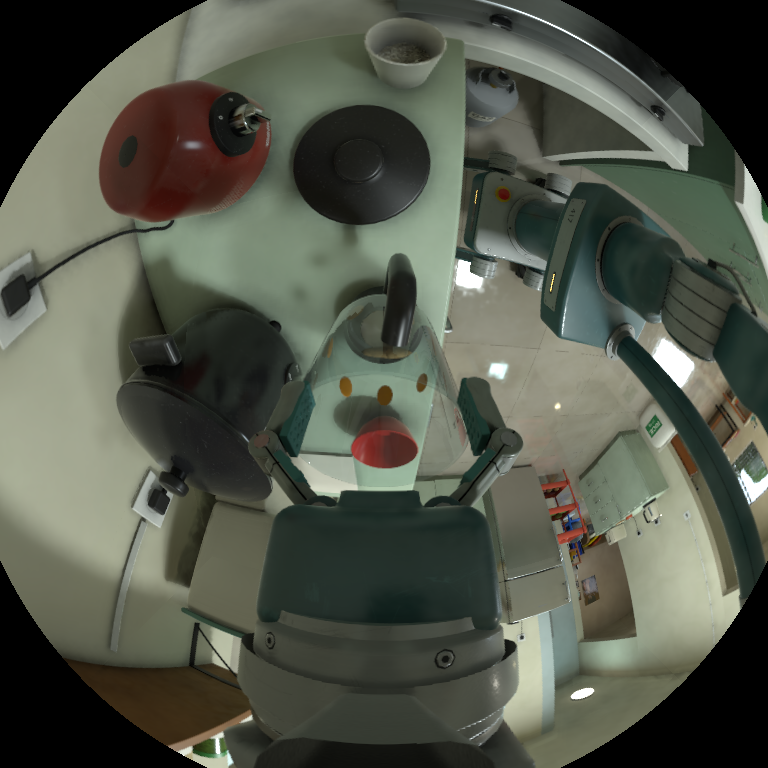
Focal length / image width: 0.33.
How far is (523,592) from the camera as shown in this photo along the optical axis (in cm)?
124.9

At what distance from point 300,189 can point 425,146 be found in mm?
141

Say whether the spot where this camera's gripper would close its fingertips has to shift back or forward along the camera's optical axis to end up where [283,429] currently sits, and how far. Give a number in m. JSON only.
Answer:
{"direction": "back", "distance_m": 0.027}

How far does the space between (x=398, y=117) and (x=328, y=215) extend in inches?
5.40

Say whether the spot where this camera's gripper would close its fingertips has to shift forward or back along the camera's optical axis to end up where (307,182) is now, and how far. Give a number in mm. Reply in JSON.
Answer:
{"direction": "forward", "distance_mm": 84}

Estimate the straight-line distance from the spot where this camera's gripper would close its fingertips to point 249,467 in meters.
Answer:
0.209

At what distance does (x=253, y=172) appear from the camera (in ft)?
0.608

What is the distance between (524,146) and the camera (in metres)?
0.642

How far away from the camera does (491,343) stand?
4.377 feet

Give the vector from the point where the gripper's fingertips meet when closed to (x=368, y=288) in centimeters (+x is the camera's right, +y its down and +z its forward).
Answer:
(-2.1, -12.6, 19.3)

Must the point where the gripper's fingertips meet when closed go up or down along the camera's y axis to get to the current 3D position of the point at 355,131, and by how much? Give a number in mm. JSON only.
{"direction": "up", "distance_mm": 260}

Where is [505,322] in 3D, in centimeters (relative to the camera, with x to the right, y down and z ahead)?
(65.7, -33.3, 124.4)

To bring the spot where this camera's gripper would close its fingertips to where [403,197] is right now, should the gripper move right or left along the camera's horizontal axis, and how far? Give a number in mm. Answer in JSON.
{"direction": "right", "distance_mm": 20}

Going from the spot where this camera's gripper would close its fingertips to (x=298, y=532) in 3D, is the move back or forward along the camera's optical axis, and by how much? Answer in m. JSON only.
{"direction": "back", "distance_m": 0.070}

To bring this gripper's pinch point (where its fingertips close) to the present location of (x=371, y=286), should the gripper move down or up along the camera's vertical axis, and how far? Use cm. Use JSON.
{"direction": "up", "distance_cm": 12.8}

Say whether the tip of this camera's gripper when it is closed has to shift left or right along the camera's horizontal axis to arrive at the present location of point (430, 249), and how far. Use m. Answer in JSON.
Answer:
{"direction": "right", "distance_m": 0.056}

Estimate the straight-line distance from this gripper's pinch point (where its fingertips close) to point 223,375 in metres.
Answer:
0.201

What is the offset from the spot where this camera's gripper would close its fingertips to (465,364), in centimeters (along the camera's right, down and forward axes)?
(47.6, -11.7, 131.4)

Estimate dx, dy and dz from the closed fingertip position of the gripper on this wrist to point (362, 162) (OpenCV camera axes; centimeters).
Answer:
(-2.2, -22.0, 6.2)

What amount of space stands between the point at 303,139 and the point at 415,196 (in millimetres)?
140
